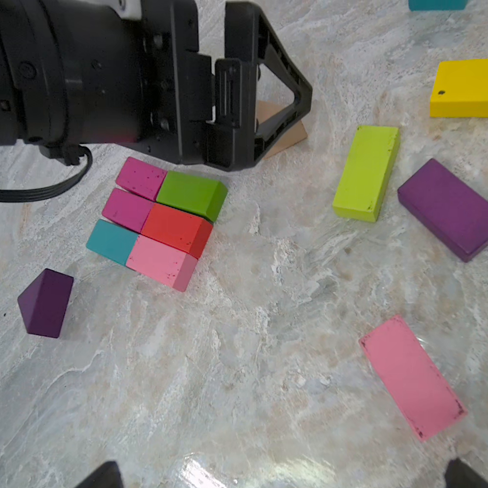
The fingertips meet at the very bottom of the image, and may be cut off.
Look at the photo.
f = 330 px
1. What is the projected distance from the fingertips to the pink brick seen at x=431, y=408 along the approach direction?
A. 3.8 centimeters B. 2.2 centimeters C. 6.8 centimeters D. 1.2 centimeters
C
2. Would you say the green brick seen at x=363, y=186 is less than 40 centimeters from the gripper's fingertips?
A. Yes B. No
A
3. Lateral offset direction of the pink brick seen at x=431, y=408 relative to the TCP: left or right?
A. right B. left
A
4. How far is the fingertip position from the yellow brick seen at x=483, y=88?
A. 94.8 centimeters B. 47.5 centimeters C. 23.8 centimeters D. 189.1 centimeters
C
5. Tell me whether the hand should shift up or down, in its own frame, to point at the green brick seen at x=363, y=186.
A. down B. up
B
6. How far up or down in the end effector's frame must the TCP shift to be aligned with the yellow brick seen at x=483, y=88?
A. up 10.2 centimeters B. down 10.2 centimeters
A
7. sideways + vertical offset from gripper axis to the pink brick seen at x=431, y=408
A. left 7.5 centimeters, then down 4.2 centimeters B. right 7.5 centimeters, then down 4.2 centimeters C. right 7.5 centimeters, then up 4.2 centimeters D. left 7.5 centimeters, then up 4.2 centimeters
B
